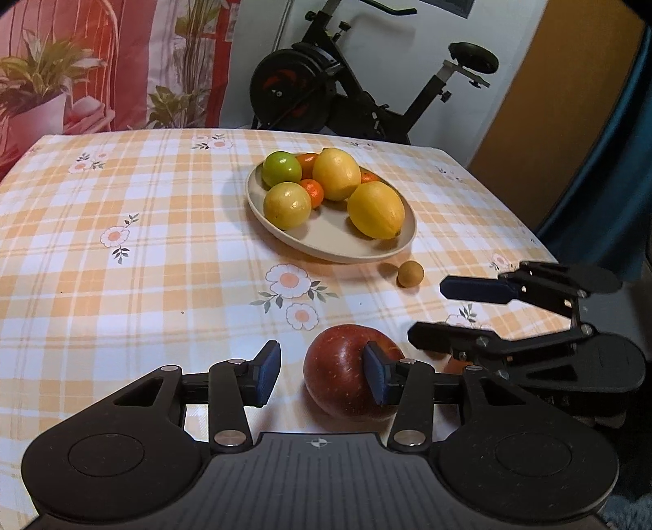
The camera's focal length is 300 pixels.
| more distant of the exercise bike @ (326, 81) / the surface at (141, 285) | exercise bike @ (326, 81) |
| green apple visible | Yes |
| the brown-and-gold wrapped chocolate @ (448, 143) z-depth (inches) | Not found |
